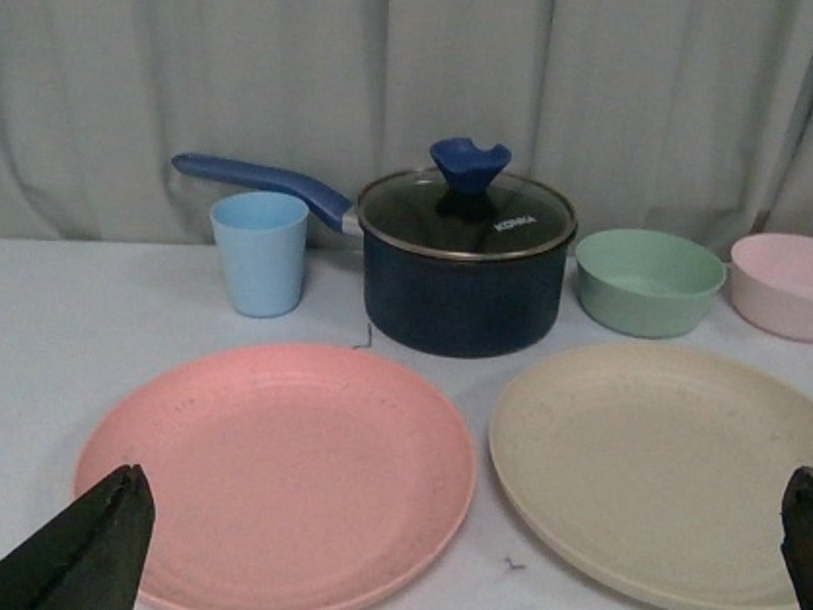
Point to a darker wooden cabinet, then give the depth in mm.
Can't see any darker wooden cabinet.
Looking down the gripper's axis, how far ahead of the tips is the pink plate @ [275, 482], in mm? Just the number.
269
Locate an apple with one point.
Not found.
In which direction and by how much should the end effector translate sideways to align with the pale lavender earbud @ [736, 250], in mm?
Not visible.
